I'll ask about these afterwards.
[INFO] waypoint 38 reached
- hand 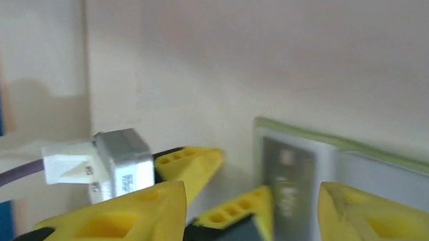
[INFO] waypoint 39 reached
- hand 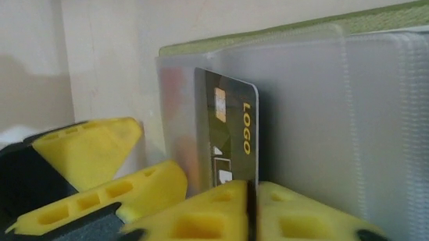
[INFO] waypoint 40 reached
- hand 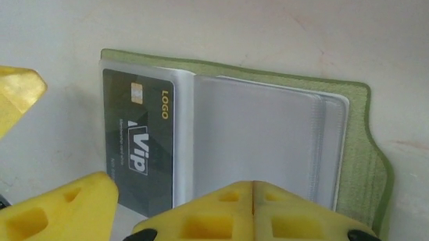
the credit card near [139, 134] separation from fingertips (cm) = 10.0
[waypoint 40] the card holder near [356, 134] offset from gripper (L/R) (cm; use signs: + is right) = 4.2
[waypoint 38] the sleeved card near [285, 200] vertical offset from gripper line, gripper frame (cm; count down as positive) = 10.9
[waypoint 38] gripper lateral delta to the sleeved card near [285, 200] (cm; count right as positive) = 2.6
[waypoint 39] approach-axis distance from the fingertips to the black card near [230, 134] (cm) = 2.7
